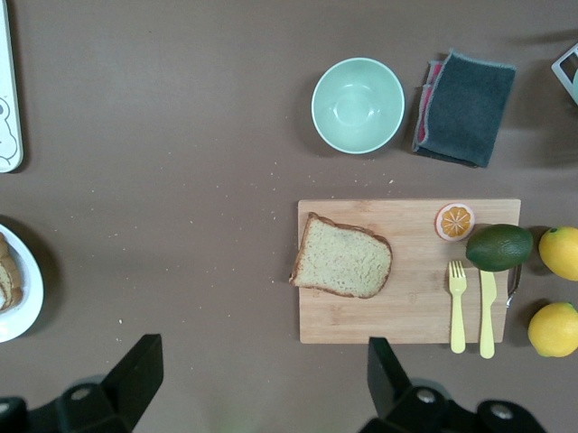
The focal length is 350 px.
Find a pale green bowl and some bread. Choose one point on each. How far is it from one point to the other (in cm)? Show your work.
Pale green bowl: pixel (358, 104), depth ≈ 48.6 cm
Bread: pixel (344, 261), depth ≈ 52.3 cm
Difference in the image plane ≈ 22.4 cm
Depth difference = 52.3 - 48.6 = 3.7 cm
Straight-line distance = √(difference in the image plane² + depth difference²) = √(22.4² + 3.7²) = 22.7 cm
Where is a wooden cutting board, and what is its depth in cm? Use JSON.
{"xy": [410, 311], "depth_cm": 55.7}
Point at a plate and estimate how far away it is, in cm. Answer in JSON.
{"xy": [19, 317], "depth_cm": 56.6}
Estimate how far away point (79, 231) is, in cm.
56.0
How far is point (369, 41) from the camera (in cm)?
48.2
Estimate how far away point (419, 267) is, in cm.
54.0
